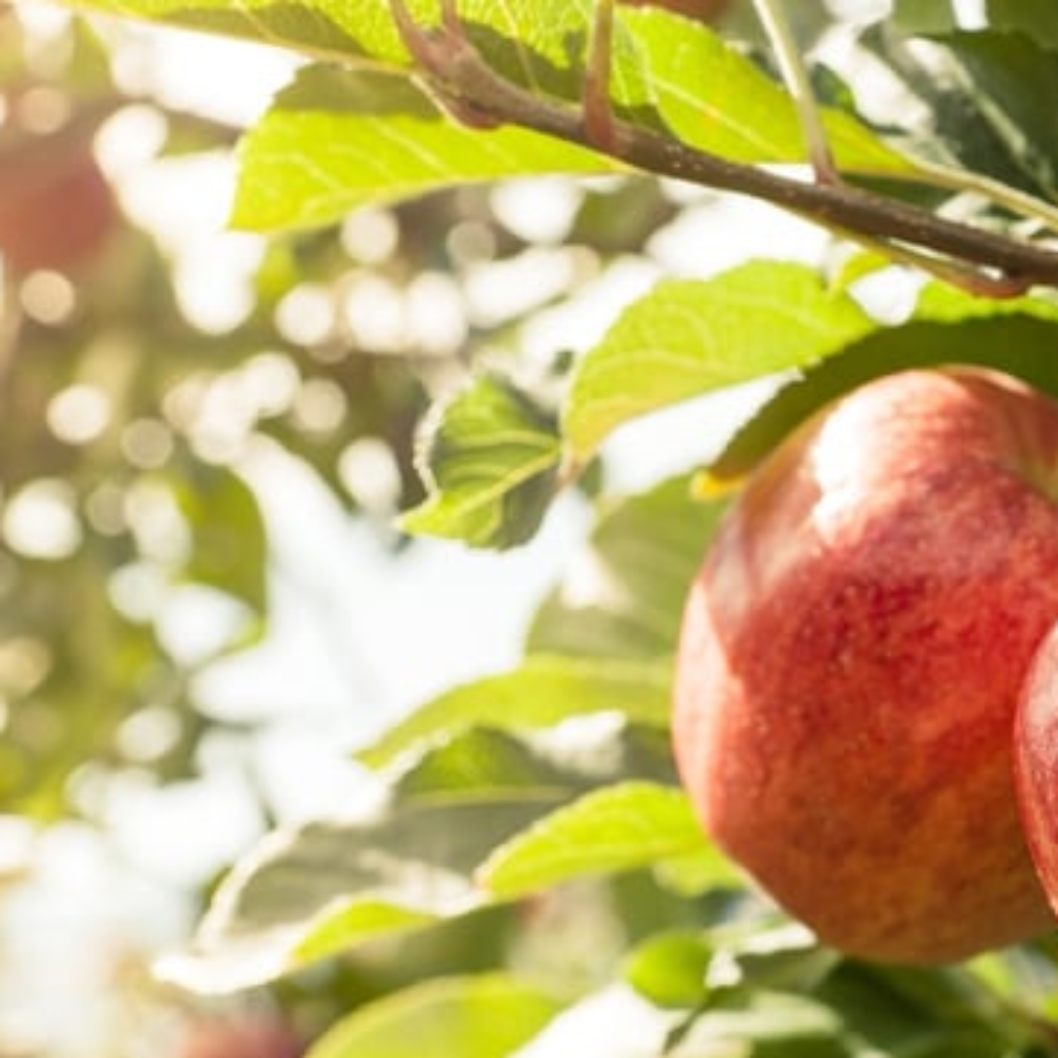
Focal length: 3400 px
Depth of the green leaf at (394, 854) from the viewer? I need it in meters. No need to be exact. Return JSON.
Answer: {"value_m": 0.46}
